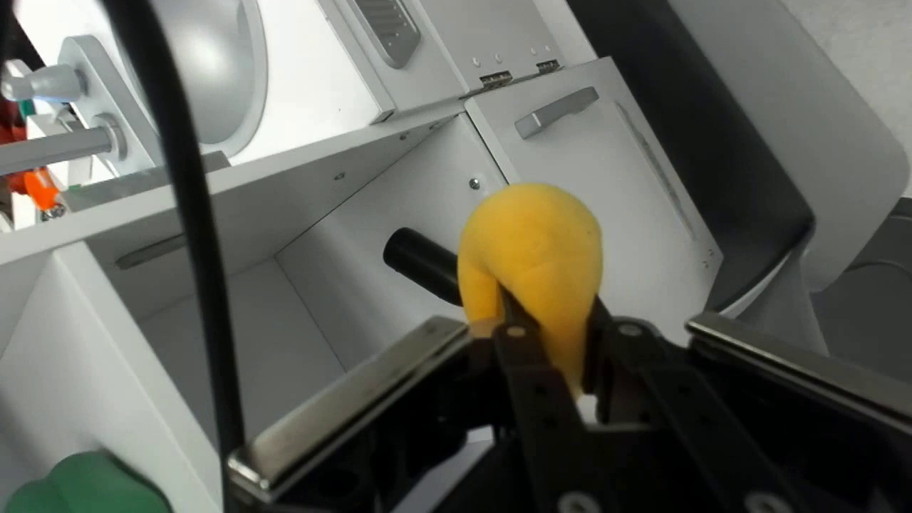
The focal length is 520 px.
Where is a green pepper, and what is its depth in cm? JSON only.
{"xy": [89, 488], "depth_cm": 18.5}
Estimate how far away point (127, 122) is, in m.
0.391
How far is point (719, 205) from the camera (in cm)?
59.0
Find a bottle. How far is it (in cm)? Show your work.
Location: (423, 264)
Opposite edges: (417, 284), (441, 246)
Size in pixels = √((441 - 417)² + (284 - 246)²) = 45 px
Actual size ≈ 3.4 cm
Depth = focal length × actual size / size in pixels = 520 × 3.4 / 45 = 39.3 cm
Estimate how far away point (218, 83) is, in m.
0.347
